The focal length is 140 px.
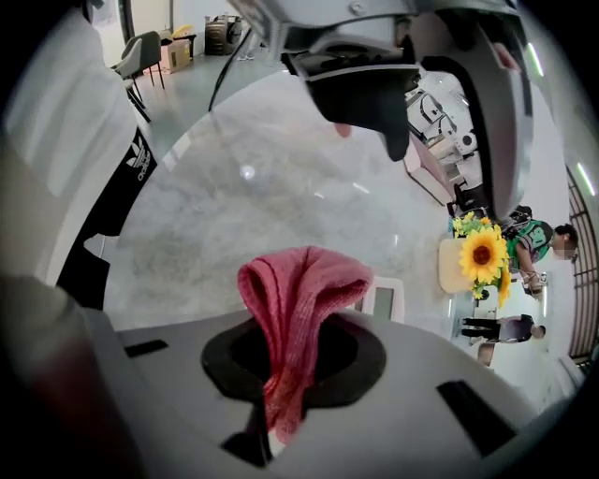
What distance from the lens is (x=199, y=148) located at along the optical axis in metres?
0.135

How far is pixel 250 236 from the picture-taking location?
0.438 ft

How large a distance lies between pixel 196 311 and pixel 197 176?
136 mm

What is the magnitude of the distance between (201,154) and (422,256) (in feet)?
1.289

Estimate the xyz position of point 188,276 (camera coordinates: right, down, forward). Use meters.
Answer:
(-0.099, 0.038, 0.106)

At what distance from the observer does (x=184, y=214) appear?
4.58 inches

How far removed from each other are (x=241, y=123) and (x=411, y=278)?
1.182 feet

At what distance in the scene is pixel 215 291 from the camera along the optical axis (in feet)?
0.366

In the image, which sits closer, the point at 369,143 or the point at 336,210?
the point at 336,210

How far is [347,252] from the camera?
0.166 m

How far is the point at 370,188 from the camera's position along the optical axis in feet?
0.687

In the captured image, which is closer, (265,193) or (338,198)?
(265,193)

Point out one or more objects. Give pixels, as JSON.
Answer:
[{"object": "red cloth", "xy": [301, 290]}]

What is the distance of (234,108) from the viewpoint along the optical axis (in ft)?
0.537

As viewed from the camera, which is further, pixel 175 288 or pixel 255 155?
pixel 255 155

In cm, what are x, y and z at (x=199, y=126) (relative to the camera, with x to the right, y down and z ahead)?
(-13.3, -14.6, 14.0)

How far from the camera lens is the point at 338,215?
174 millimetres

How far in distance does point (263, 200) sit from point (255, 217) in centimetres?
2.1
